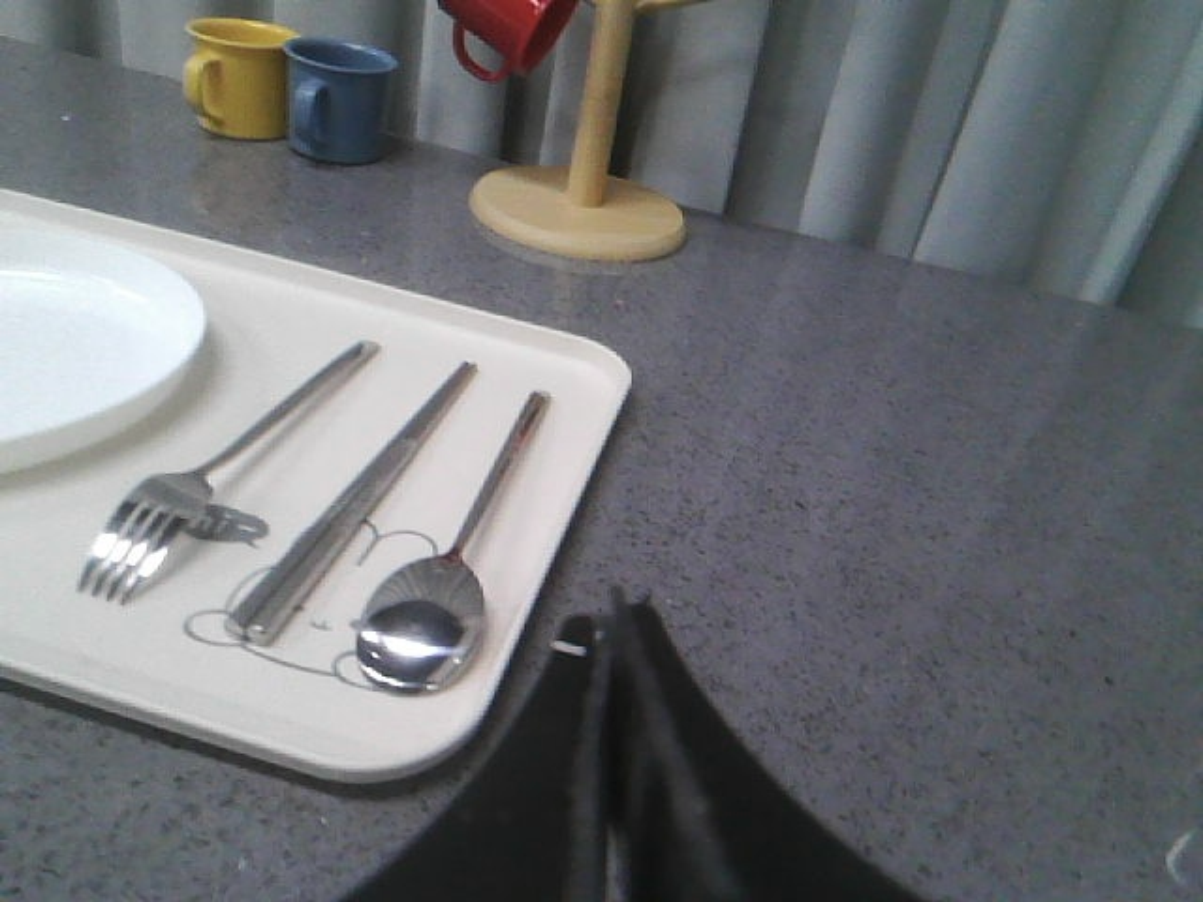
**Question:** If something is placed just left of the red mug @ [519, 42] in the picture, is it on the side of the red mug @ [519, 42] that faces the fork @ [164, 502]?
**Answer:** yes

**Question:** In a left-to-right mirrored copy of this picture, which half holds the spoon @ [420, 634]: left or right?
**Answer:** right

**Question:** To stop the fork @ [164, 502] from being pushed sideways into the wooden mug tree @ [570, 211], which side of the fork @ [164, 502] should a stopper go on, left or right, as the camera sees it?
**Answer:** right

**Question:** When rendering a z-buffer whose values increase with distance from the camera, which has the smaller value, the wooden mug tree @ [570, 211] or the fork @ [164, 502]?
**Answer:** the fork

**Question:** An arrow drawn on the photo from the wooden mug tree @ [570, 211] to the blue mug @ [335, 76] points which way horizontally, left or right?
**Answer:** left

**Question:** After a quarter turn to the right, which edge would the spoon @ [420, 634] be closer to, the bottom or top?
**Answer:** top

